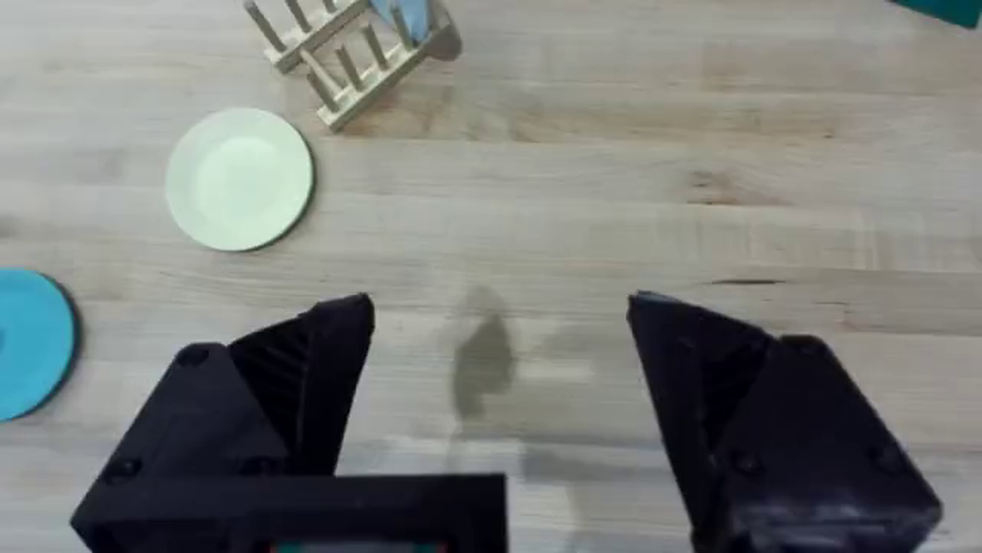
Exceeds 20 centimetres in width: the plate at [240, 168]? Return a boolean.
false
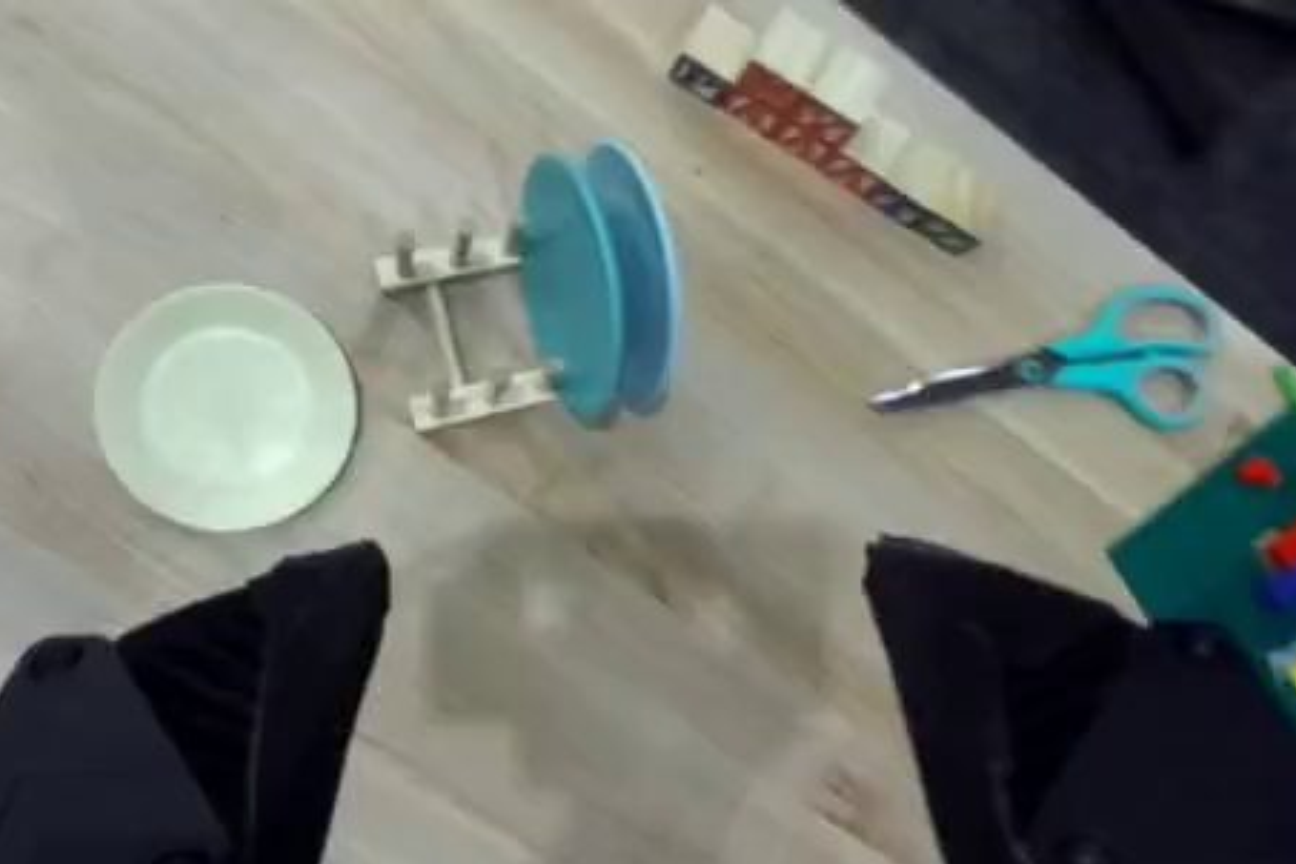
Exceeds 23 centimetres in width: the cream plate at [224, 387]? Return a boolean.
false
